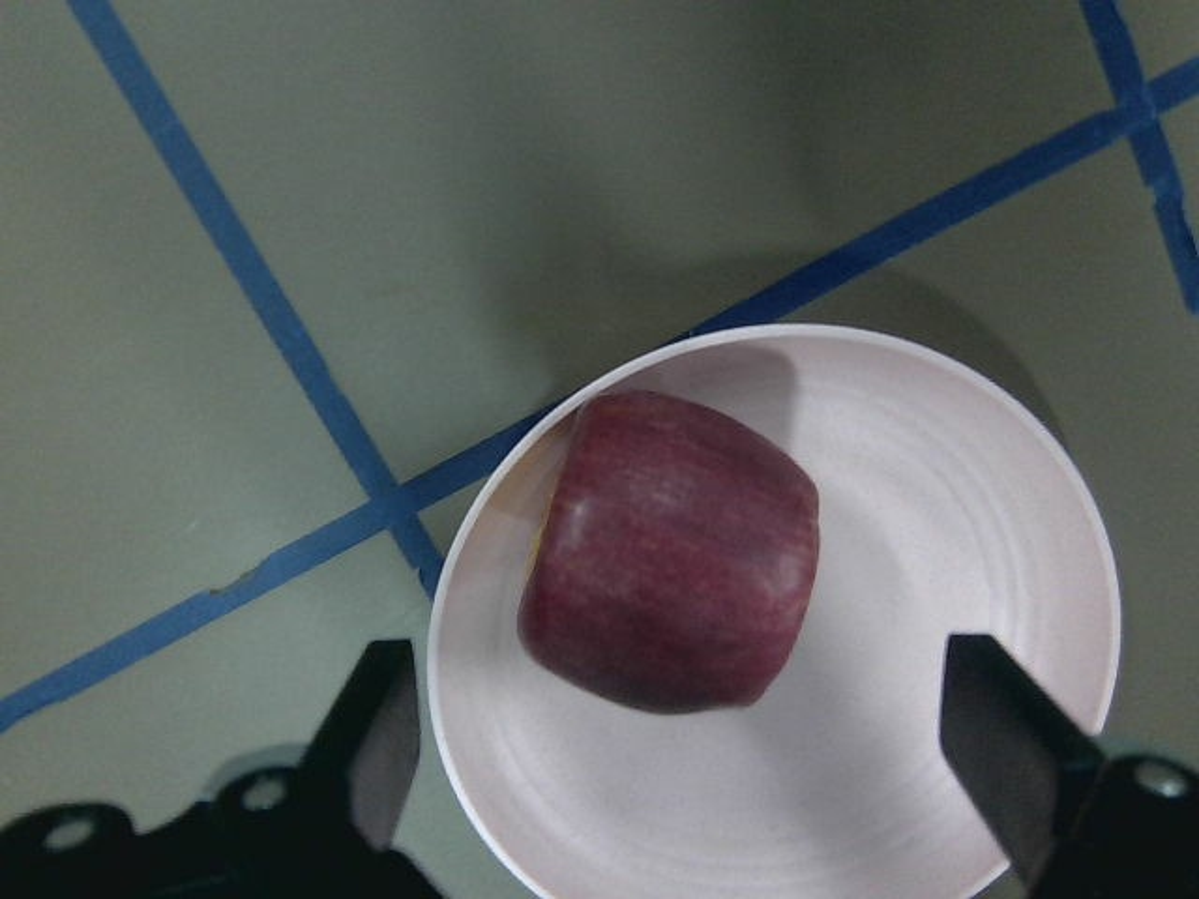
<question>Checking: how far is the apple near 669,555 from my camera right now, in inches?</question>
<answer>7.4 in</answer>
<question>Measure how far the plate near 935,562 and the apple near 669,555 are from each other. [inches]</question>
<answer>4.6 in</answer>
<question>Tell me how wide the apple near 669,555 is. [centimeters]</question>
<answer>6.0 cm</answer>
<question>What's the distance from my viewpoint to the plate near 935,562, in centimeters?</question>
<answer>26.4 cm</answer>
